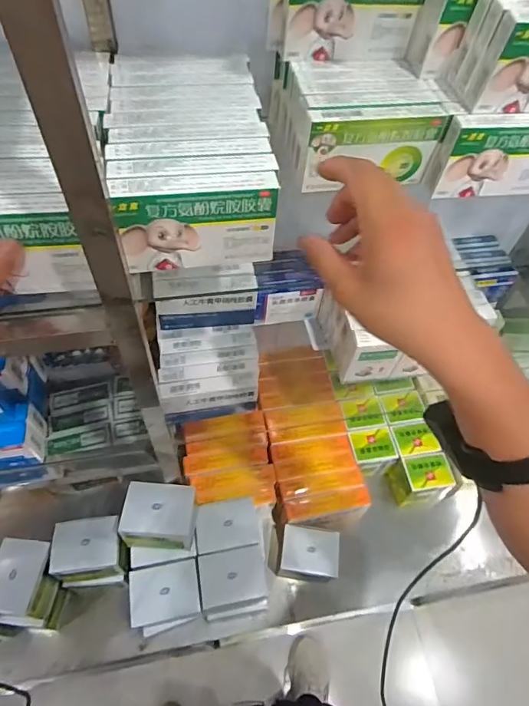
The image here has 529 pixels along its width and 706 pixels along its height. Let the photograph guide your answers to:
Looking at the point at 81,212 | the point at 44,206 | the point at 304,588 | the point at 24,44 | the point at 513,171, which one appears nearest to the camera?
the point at 24,44

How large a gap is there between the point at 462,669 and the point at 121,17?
6.481 ft

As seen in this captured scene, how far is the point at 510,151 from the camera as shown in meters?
0.43

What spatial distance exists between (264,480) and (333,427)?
16.7cm

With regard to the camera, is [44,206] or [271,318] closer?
[44,206]

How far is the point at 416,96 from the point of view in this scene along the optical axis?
16.81 inches

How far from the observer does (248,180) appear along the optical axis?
34.4 cm

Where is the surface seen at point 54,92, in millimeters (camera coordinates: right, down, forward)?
(-96, -120, 208)

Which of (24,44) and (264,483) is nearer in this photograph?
(24,44)

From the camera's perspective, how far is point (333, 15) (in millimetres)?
424

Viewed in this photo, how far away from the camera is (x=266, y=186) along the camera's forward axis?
343 mm

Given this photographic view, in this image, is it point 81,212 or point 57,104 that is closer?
point 57,104

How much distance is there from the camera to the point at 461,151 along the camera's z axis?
42.1 cm

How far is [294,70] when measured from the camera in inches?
17.38

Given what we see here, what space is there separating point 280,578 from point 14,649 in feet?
1.47

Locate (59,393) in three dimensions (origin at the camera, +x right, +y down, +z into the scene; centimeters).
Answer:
(-40.4, 7.9, 89.3)

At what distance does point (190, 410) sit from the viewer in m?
0.59

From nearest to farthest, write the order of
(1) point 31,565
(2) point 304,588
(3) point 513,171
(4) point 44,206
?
1. (4) point 44,206
2. (3) point 513,171
3. (1) point 31,565
4. (2) point 304,588

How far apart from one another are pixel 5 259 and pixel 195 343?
32.0 cm

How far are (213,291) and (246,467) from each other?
1.252 ft

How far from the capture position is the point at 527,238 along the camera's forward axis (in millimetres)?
795

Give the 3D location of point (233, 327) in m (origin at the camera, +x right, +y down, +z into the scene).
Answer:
(-0.043, -0.036, 0.633)

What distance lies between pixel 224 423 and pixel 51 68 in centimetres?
70.9
